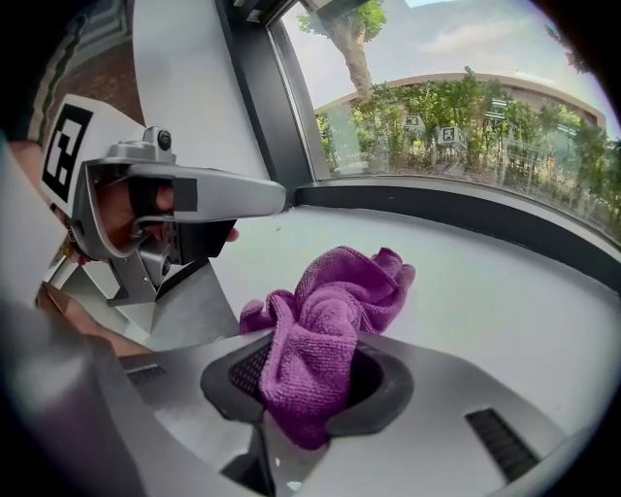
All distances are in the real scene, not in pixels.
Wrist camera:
The Euclidean distance from the spot at pixel 386,172 to the spot at pixel 272,134 measures 289 mm.
The spot at pixel 293,151 sits 355 mm from the camera.
When the spot at pixel 272,134 and the spot at pixel 247,354 are compared by camera distance, the farther is the spot at pixel 272,134.
Weighing the spot at pixel 418,356 against the spot at pixel 386,172 for camera distance, the nearer is the spot at pixel 418,356.
Between the spot at pixel 257,119 and the spot at pixel 322,381, the one that lies farther from the camera is the spot at pixel 257,119.
The estimated distance from the spot at pixel 322,381 to the spot at pixel 418,356 is 52 mm.
